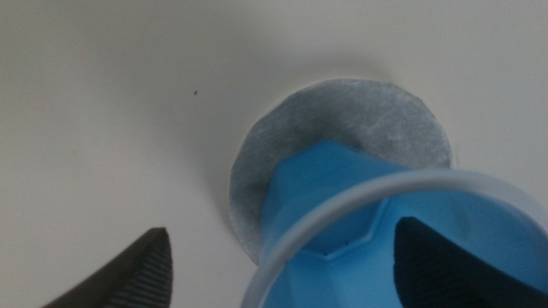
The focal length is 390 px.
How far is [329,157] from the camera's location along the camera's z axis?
0.482 ft

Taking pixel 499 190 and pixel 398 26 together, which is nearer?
pixel 398 26

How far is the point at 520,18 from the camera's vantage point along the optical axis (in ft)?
0.494

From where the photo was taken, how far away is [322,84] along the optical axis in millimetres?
139

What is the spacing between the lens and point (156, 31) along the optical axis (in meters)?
0.133

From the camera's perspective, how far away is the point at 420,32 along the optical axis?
0.146 m

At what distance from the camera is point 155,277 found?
104mm

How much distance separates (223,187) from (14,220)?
0.076m

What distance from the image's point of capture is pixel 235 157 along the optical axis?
147mm

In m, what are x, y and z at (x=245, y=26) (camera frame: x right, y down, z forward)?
(-0.010, -0.045, 0.137)

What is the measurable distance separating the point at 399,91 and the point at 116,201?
11.3 centimetres

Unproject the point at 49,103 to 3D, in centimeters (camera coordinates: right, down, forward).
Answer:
(-7.7, -1.8, 13.4)

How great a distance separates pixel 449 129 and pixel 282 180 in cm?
7.0

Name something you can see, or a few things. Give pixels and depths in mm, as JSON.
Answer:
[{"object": "mat", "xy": [343, 120], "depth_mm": 144}, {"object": "cup", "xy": [360, 213], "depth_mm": 151}]

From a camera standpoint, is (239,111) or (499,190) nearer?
(239,111)

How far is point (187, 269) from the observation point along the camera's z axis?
0.512 feet

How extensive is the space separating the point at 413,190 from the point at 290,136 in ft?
0.175
